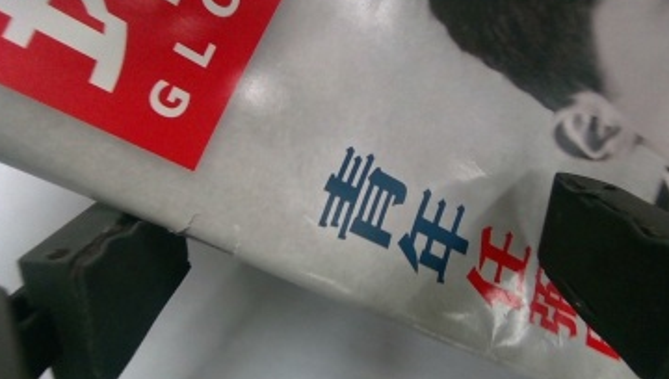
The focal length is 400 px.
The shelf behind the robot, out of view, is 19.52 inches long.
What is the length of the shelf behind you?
19.52 inches
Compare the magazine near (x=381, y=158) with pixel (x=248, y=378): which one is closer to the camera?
the magazine near (x=381, y=158)
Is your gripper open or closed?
Your gripper is open, with its two dark fingers spread wide apart.
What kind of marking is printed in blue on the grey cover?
Large East Asian characters.
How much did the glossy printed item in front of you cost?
Can't tell from the photo.
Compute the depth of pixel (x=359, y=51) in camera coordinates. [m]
0.073m
